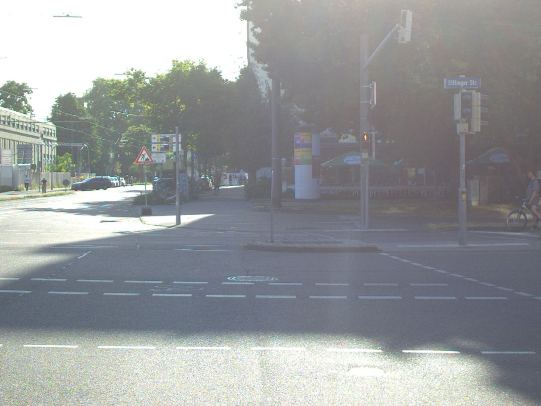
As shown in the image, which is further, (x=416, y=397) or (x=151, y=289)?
(x=151, y=289)

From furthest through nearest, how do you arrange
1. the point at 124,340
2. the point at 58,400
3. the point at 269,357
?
the point at 124,340 > the point at 269,357 > the point at 58,400

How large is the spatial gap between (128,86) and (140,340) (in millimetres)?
67527

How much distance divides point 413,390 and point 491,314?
547 centimetres

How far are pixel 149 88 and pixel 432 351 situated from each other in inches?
2562

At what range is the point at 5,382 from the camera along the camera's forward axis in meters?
9.42

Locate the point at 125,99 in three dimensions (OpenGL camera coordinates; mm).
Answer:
(-9219, 6551, -78937)

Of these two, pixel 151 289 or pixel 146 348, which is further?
pixel 151 289

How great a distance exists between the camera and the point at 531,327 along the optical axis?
44.8ft

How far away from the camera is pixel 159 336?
12462 millimetres

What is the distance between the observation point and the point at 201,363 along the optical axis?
34.6ft

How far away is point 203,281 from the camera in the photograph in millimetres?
18513

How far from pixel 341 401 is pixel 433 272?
37.1 ft

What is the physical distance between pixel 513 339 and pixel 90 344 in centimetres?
429

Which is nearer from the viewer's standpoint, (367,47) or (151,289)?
(151,289)

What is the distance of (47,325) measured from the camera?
13.0 metres

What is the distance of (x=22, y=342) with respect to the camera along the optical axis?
11.7 metres

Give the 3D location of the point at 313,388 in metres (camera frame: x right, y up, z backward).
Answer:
(0.33, -1.40, -9.41)

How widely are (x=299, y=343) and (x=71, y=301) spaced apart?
4.53 m

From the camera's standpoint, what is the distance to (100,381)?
31.2ft

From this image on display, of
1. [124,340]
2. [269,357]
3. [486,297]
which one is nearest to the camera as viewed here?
[269,357]

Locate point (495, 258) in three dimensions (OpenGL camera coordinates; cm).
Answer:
(411, -101, -2277)

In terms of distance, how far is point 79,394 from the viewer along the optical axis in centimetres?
917
